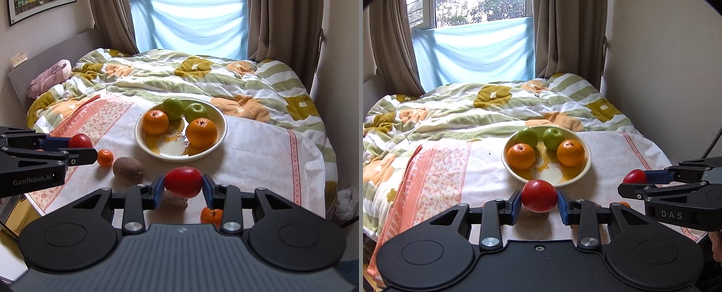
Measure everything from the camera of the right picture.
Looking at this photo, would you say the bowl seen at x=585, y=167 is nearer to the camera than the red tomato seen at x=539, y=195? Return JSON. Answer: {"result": false}
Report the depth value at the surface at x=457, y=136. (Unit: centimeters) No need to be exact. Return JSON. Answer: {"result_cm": 78}
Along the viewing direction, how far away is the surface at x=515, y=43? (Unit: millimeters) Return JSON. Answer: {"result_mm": 1267}
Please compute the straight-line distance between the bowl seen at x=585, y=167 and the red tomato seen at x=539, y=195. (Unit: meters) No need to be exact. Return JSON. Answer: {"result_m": 0.23}
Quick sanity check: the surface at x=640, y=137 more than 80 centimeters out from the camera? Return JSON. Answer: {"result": false}
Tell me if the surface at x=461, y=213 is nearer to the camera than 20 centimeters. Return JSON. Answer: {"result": true}
